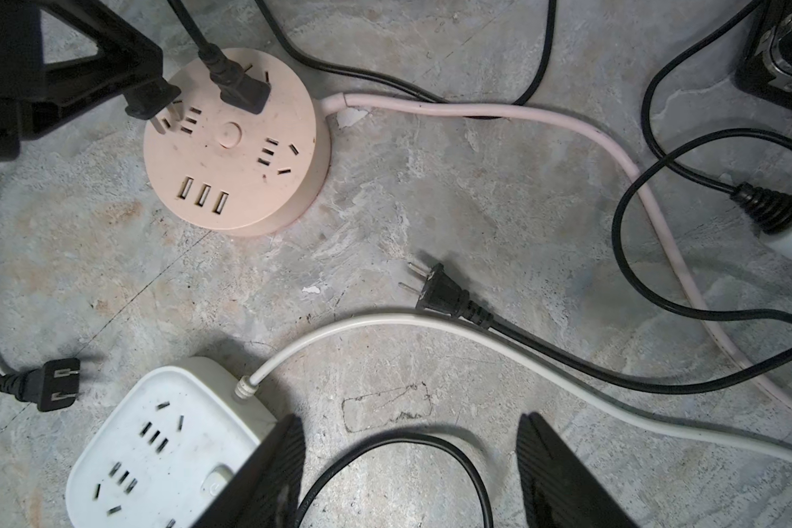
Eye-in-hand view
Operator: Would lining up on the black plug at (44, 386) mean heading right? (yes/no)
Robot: No
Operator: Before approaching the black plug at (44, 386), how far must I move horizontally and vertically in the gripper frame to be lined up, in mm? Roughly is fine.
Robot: Left by 215 millimetres, then down by 83 millimetres
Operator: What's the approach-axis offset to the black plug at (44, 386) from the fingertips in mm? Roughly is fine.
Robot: 87 millimetres
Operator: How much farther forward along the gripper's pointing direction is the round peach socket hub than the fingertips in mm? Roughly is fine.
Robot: 144 millimetres
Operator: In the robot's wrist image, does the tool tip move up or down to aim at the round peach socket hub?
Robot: Up
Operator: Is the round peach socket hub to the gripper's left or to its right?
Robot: Left
